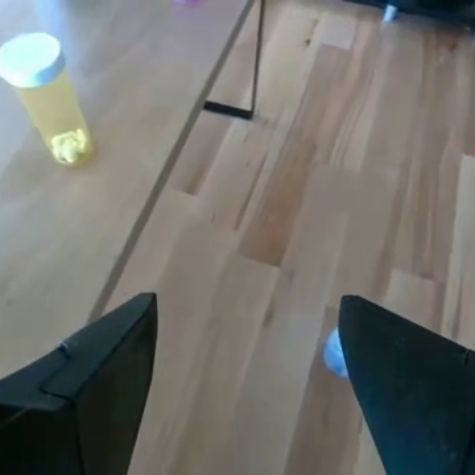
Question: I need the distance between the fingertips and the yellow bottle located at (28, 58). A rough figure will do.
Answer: 145 mm.

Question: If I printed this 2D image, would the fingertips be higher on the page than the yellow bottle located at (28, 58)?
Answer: No.

